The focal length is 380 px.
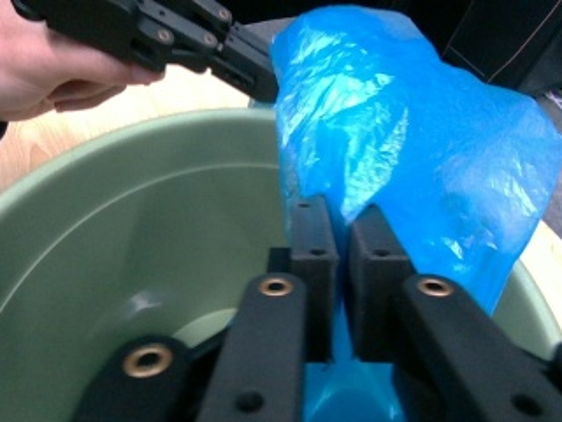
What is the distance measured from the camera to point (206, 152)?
0.189 meters

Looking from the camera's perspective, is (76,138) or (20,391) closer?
(20,391)

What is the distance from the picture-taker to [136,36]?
165mm

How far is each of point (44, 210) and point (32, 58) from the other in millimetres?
81

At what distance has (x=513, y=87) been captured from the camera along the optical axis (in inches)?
55.16

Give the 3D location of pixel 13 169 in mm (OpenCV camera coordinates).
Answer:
(-266, -41, 386)

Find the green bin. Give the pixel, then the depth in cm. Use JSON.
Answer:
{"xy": [97, 229], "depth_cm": 17.9}

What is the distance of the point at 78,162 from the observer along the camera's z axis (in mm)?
156

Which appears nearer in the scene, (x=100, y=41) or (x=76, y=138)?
(x=100, y=41)

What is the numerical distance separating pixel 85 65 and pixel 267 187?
0.105 m

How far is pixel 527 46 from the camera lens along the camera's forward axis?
1.281 m

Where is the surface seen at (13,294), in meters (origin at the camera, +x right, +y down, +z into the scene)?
(-0.104, 0.032, 0.151)

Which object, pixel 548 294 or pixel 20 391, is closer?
pixel 20 391

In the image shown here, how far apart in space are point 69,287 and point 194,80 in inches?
15.05

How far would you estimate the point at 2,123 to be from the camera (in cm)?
24.9

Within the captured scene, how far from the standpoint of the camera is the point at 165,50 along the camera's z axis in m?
0.170

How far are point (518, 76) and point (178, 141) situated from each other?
1574 mm

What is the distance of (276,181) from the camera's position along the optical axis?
207 mm
